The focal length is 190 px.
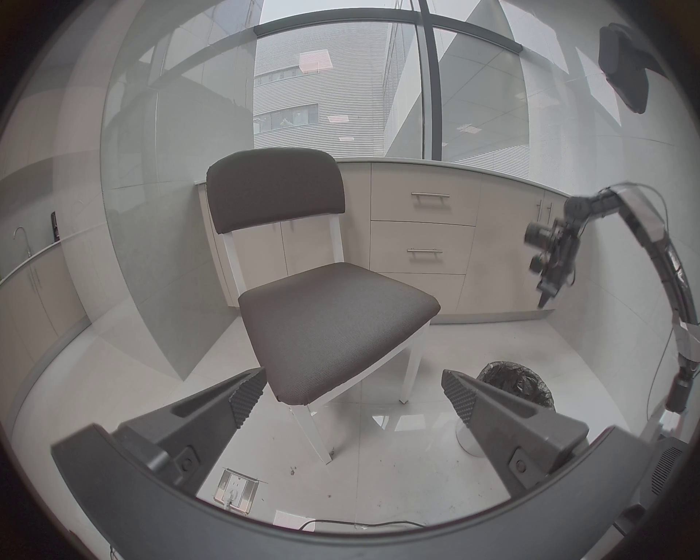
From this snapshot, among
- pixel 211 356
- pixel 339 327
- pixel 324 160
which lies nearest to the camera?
pixel 339 327

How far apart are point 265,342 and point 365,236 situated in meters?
0.58

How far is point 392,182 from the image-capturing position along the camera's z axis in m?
0.65

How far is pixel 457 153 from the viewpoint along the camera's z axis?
0.95 meters

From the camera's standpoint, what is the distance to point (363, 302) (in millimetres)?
392

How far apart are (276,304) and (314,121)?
1.23 meters

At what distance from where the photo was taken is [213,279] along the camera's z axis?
84.1cm

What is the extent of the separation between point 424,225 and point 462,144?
2.551ft

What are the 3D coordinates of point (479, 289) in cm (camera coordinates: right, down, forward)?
(63.7, 5.0, 82.1)

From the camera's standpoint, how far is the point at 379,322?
332mm

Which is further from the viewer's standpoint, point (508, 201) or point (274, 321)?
point (508, 201)

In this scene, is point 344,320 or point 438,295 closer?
point 344,320

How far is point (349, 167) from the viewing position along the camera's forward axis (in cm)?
63.7

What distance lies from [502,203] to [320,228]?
30.84 inches

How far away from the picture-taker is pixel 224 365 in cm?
72.0

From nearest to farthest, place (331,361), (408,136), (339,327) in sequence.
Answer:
(331,361), (339,327), (408,136)

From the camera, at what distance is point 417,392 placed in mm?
634

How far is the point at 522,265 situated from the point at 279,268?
3.890 ft

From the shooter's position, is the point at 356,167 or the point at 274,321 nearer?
the point at 274,321

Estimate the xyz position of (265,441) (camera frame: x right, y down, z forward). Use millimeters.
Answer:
(-270, 519, 458)

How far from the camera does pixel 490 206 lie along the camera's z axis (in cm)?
65.0

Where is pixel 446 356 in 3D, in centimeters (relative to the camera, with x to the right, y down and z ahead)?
(44.6, 35.7, 78.6)

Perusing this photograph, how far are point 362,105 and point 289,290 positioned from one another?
1.24 m
